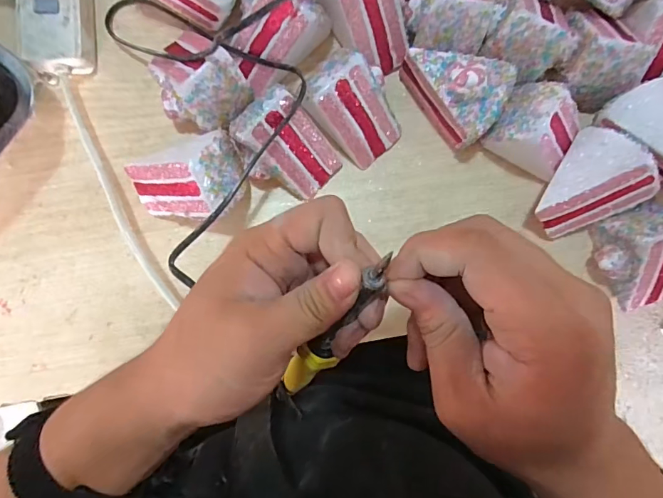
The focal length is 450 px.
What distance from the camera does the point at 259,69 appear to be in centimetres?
38.7

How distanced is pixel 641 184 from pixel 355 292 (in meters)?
0.292

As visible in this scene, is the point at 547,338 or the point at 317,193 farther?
the point at 317,193

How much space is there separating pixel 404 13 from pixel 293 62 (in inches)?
4.02

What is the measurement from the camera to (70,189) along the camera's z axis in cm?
39.4

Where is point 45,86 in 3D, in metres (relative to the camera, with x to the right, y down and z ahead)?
(-0.250, -0.142, 0.392)

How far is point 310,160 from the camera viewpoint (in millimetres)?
380

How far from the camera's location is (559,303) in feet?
0.543

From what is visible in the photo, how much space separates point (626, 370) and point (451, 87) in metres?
1.146

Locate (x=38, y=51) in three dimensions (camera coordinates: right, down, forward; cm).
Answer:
(-24.0, -16.2, 36.8)

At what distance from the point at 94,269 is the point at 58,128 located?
0.421ft

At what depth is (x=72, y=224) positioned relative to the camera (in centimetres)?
39.2

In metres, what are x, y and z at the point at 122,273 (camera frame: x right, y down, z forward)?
(-0.185, 0.022, 0.395)

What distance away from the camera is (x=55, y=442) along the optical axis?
21.6 centimetres

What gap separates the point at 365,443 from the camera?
1.049 feet

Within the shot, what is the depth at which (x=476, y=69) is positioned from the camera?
34.7cm

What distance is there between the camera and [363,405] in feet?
1.194

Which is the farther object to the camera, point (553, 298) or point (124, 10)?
point (124, 10)

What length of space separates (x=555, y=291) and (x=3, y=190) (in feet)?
1.416

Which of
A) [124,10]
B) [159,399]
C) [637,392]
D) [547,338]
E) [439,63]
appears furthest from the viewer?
[637,392]

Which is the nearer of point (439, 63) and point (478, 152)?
point (439, 63)

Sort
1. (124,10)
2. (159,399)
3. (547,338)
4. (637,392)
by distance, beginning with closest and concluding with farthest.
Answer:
1. (547,338)
2. (159,399)
3. (124,10)
4. (637,392)

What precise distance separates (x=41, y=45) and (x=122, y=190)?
129mm
